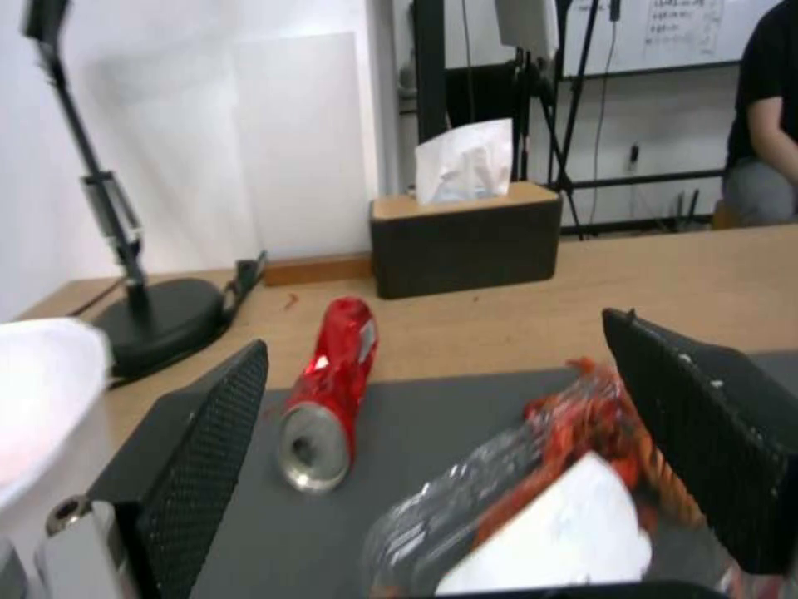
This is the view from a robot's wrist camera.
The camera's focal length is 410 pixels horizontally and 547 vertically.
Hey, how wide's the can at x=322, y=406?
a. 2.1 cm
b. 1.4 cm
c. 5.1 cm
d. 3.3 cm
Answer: c
